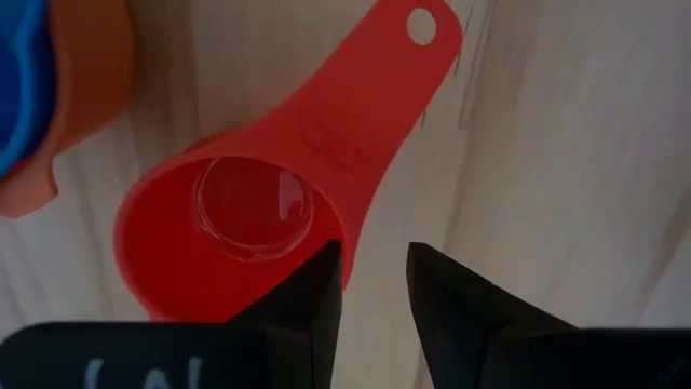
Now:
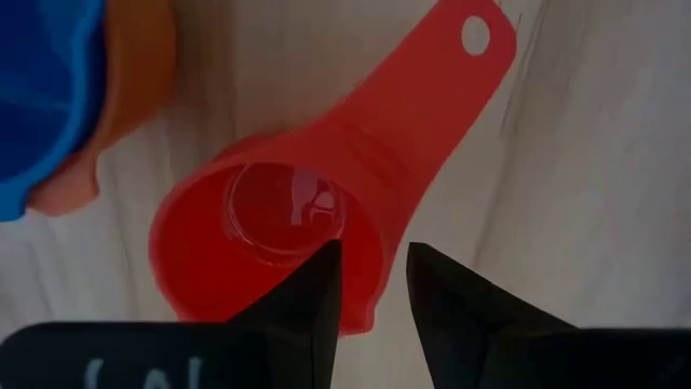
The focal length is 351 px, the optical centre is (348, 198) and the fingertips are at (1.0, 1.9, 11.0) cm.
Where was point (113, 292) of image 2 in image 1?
[85, 293]
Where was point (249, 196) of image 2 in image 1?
[218, 190]
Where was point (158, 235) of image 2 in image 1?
[123, 233]
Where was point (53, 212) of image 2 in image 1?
[13, 213]
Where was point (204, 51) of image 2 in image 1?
[164, 53]
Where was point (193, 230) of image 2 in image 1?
[161, 228]
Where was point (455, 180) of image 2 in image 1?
[418, 173]
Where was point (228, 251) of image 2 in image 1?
[198, 247]
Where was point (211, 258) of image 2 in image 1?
[180, 255]
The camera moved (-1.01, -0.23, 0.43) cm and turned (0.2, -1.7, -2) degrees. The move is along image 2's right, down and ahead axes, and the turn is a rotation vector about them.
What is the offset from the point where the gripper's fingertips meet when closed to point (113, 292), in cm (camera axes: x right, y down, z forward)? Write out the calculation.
Same point in image 1: (85, 293)
Lens distortion: small
With the camera's turn undone = (85, 293) rotated by (-0.2, 1.7, 2) degrees = (98, 283)
Shift in x = 98 - 113 = -15 px
Pixels from centre = 98 - 348 = -250 px
Depth = (focal length * move right - pixels from centre * move ahead) / shift = (351 * (-1.01) - (-250) * 0.43) / (-15) = (-354.51 - (-107.5)) / (-15) = -247.01 / (-15) = 16.5 cm
Right of the camera ≈ -11.2 cm
Down from the camera ≈ 4.5 cm
Offset = (right, down, depth) - fingertips = (-11.2, 4.5, 16.5) - (1.0, 1.9, 11.0) = (-12.2, 2.6, 5.5) cm
Between the fingers? no
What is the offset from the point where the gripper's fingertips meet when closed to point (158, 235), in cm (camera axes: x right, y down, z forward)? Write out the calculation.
Same point in image 1: (123, 233)
Lens distortion: small
With the camera's turn undone = (123, 233) rotated by (-0.2, 1.7, 2) degrees = (136, 226)
Shift in x = 136 - 158 = -22 px
Pixels from centre = 136 - 348 = -212 px
Depth = (focal length * move right - pixels from centre * move ahead) / shift = (351 * (-1.01) - (-212) * 0.43) / (-22) = (-354.51 - (-91.16)) / (-22) = -263.35 / (-22) = 12.0 cm
Right of the camera = (x - centre x) * depth / focal length = (158 - 348) * 12.0 / 351 = -6.5 cm
Down from the camera = (y - centre y) * depth / focal length = (235 - 198) * 12.0 / 351 = 1.3 cm
Offset = (right, down, depth) - fingertips = (-6.5, 1.3, 12.0) - (1.0, 1.9, 11.0) = (-7.5, -0.6, 1.0) cm
Between the fingers? no
